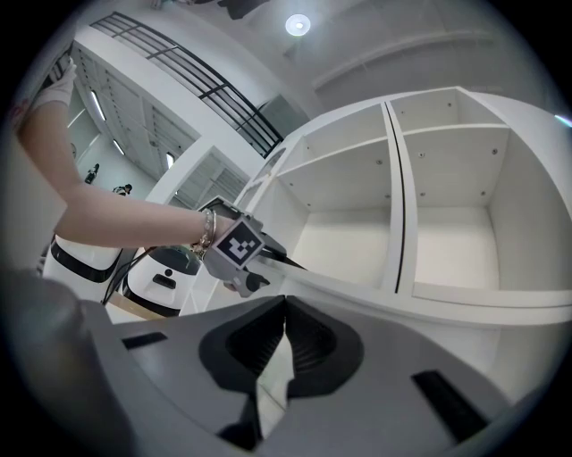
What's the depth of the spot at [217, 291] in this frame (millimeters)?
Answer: 357 mm.
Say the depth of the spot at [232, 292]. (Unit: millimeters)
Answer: 388 mm.
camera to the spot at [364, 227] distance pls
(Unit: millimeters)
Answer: 417 mm.
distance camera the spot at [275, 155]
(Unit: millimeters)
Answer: 703 mm.
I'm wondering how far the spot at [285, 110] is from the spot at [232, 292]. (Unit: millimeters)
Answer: 4275 mm.
